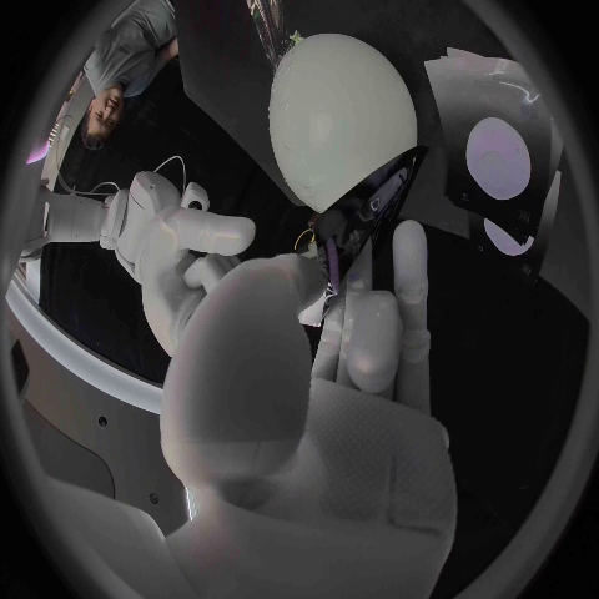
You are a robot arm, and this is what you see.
<question>If I'm looking through this camera, how far away is the spot at pixel [414, 201], in meters?</question>
<answer>0.248 m</answer>
<question>i need the depth for the spot at pixel [436, 195]
Answer in meters.</question>
<answer>0.201 m</answer>
<question>How far from the spot at pixel [436, 195] is the spot at pixel [414, 201], in meters?</question>
<answer>0.049 m</answer>
